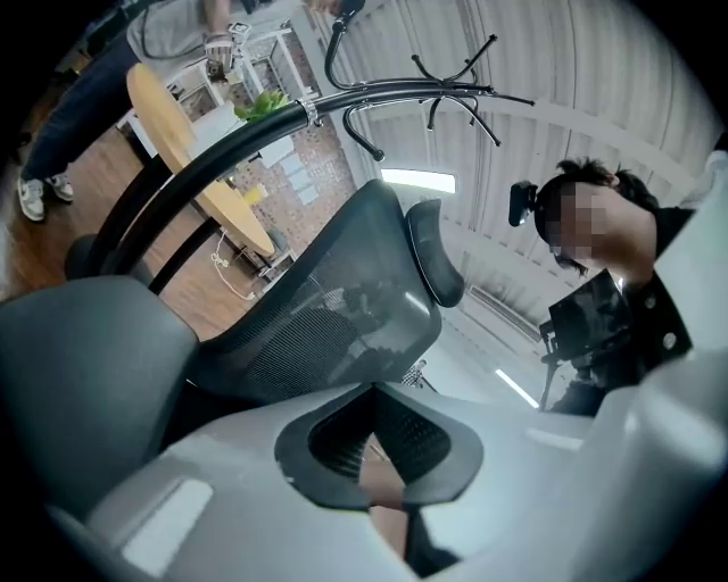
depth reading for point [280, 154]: 0.646 metres
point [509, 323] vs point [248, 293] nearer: point [248, 293]
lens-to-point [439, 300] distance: 0.510 metres
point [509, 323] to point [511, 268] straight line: 0.852 metres
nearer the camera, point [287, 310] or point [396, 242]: point [287, 310]
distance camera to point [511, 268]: 1.711 metres
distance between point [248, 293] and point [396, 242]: 1.949 metres
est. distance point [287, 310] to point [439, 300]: 0.433 metres
